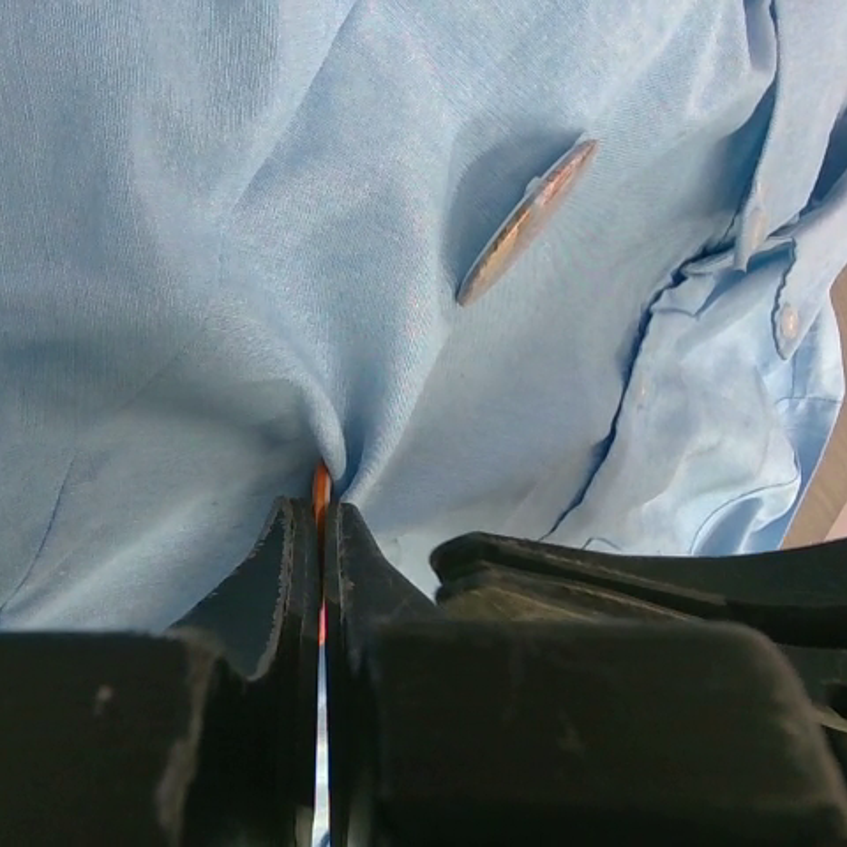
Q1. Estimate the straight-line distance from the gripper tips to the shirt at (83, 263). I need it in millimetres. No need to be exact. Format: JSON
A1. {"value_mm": 71}

